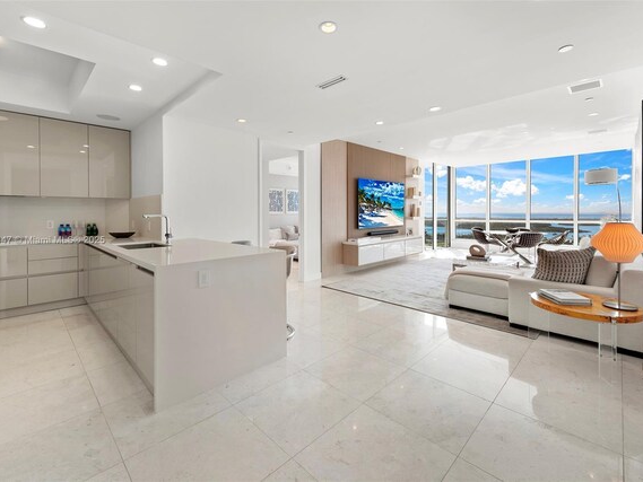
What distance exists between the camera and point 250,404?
199 cm

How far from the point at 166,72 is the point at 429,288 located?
4.55m

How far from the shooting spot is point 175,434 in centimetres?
172

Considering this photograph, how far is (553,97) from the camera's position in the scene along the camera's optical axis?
4.12 meters

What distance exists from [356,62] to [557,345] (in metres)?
3.11

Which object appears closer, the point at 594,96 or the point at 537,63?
the point at 537,63

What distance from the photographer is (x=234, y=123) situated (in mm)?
4170

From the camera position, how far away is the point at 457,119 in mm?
5031

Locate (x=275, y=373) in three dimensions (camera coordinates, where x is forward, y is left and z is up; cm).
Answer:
(239, 36, -103)

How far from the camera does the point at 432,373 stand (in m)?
2.37

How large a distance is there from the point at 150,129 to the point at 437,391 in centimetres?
443

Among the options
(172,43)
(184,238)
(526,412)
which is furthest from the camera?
(184,238)

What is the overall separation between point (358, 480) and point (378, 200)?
6.26 meters

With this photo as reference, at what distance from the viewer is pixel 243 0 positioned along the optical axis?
1.79m

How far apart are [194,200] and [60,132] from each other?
1.94m

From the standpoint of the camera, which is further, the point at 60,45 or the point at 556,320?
the point at 556,320

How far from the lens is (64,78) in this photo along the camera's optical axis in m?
3.65

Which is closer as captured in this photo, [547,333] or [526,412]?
[526,412]

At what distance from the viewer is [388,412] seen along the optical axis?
1.89m

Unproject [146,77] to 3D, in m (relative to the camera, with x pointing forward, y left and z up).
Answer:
(3.01, 1.72, 1.61)

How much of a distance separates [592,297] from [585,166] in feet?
26.1

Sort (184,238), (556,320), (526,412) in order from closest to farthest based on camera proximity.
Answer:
(526,412) < (556,320) < (184,238)

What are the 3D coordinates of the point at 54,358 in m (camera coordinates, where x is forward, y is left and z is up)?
(2.65, 2.30, -1.01)
